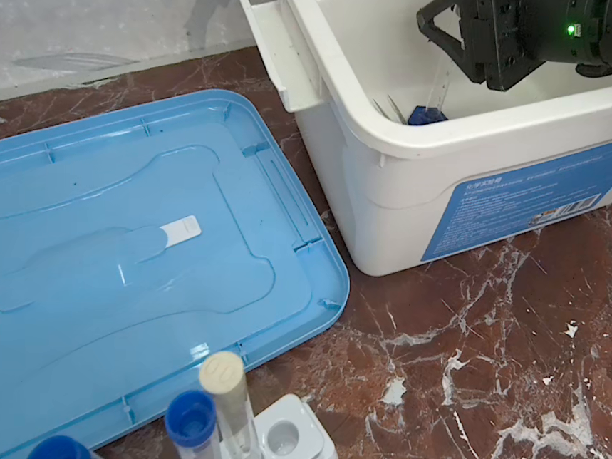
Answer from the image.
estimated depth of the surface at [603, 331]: 35.8 centimeters
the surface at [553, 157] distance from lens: 29.7 centimeters
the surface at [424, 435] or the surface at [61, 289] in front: the surface at [424, 435]
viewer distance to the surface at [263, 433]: 27.3 centimeters
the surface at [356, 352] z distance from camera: 35.0 centimeters
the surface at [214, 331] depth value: 35.3 centimeters
